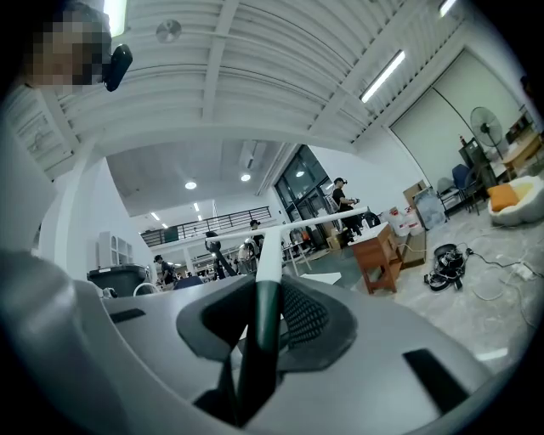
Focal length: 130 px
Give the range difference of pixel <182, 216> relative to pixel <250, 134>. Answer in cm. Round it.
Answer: Approximately 447 cm.
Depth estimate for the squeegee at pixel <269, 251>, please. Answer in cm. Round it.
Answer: I'd estimate 12 cm.
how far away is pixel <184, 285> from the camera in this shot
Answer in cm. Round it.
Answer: About 125 cm.
